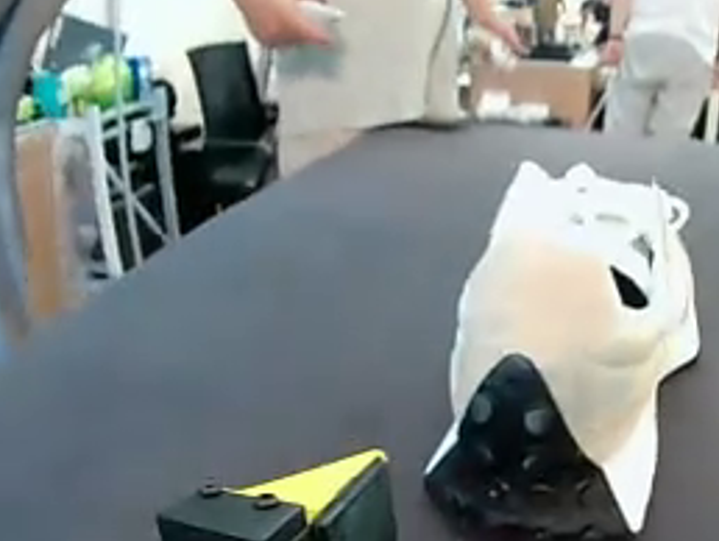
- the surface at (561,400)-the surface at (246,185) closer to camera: the surface at (561,400)
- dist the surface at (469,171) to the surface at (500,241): 55.5 centimetres
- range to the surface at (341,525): 10.2 centimetres
